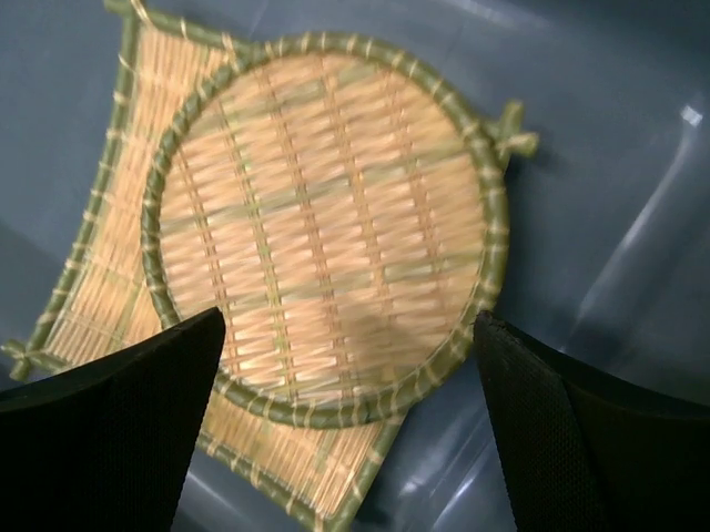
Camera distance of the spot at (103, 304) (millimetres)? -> 245 millimeters
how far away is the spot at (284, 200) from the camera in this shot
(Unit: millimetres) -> 207 millimeters
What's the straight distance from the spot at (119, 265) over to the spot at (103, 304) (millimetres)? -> 24 millimeters
